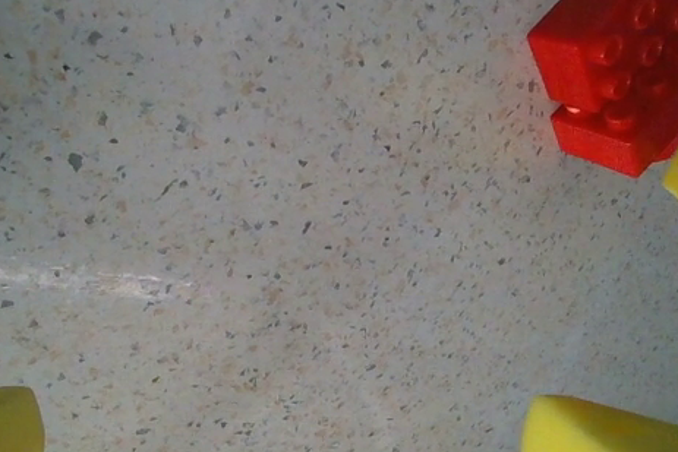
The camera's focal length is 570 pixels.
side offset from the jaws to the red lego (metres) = right 0.11
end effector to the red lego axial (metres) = 0.12
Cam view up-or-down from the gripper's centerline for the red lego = up
